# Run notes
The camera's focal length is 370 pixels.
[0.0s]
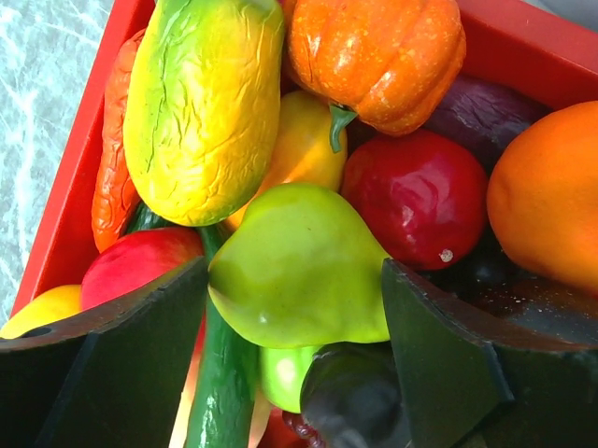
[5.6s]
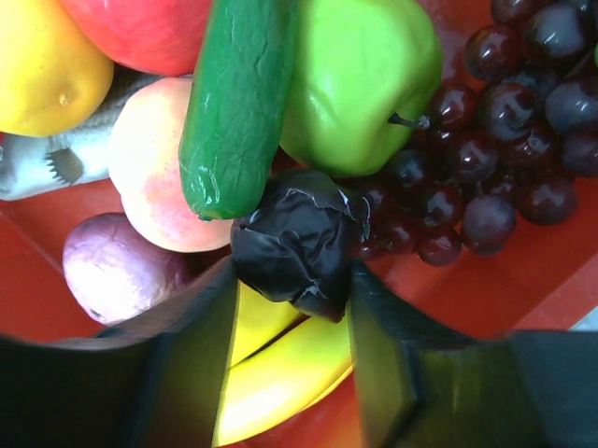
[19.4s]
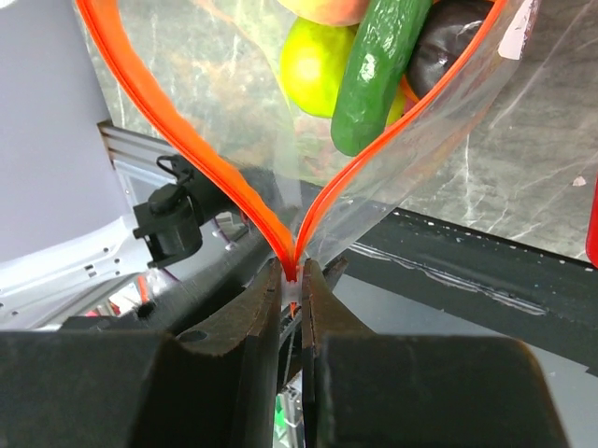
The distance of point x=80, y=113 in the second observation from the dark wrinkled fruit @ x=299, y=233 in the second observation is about 0.124 m.
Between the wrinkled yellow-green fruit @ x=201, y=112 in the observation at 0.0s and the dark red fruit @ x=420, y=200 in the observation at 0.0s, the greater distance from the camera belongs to the dark red fruit.
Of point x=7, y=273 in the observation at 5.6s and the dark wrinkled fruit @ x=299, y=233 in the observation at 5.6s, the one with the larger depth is point x=7, y=273 in the observation at 5.6s.
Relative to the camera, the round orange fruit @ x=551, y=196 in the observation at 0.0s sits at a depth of 0.130 m.
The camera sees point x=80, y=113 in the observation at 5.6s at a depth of 0.168 m.
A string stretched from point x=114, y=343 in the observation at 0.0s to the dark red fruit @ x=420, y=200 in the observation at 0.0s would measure 0.131 m.
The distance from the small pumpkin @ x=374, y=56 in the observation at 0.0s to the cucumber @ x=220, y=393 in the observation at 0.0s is 0.155 m.
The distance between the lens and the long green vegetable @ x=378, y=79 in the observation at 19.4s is 0.178 m.
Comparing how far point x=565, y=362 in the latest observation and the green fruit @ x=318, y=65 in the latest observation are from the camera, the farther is point x=565, y=362 in the latest observation.
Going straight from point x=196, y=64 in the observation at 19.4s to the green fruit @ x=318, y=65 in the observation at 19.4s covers 0.310 m.
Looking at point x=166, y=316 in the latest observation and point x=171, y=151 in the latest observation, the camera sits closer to point x=166, y=316 in the latest observation.
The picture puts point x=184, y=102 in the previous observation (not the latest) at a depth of 0.149 m.
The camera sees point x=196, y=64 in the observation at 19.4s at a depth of 0.462 m.
